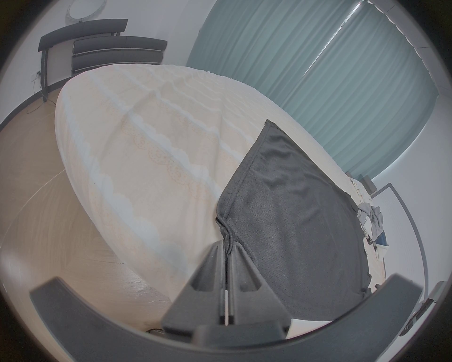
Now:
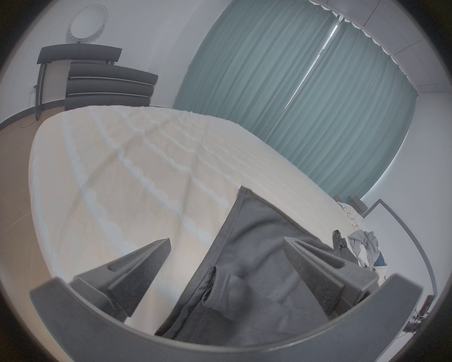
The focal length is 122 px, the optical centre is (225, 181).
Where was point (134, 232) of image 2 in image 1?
[182, 143]
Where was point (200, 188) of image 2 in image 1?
[230, 125]
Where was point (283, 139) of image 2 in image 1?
[300, 107]
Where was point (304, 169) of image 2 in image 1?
[318, 139]
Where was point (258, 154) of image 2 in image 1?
[275, 115]
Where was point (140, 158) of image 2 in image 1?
[176, 99]
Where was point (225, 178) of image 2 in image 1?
[249, 123]
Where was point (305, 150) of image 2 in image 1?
[321, 120]
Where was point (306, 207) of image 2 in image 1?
[319, 167]
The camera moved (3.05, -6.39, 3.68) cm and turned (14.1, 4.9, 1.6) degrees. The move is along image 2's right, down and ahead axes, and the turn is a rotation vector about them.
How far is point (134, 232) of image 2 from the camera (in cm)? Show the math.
Same point in image 1: (182, 143)
Lens distortion: too large to triangulate
Depth by eye ≈ 10.5 cm
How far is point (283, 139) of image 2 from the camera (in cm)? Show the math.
Same point in image 1: (300, 107)
Lens distortion: too large to triangulate
Depth by eye ≈ 142.3 cm
